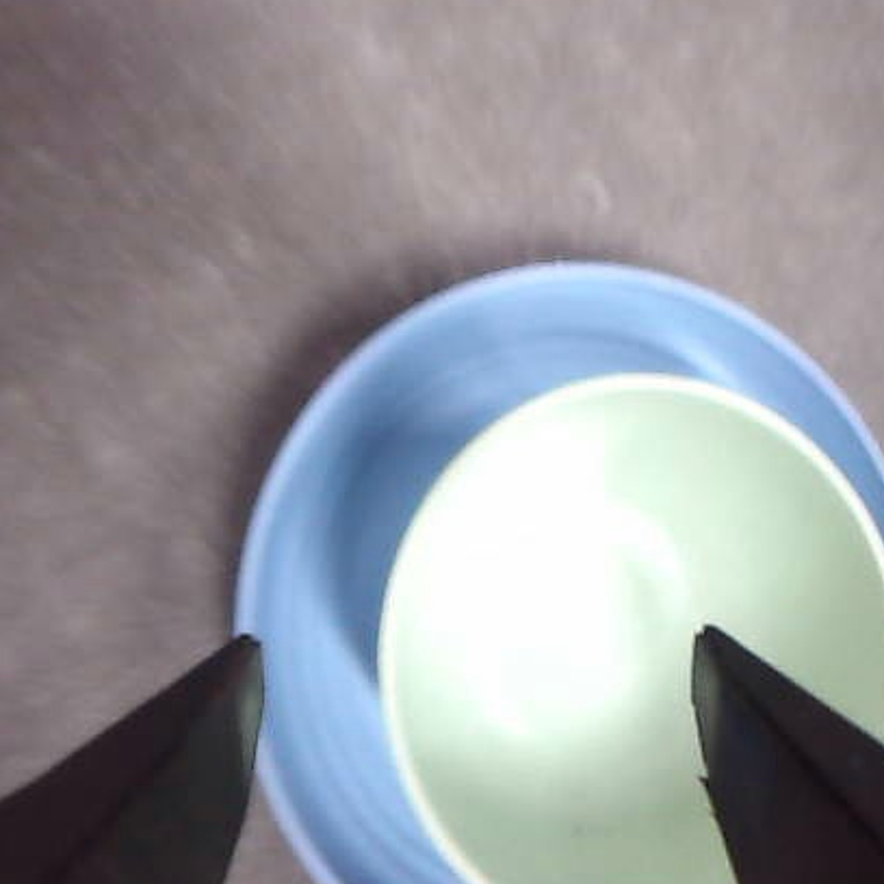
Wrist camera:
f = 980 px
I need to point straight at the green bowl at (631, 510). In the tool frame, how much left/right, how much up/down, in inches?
right by 1.8 inches, down by 2.4 inches
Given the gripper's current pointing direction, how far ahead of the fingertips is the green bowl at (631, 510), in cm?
16.9 centimeters
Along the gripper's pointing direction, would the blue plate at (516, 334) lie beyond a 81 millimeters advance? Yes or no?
yes
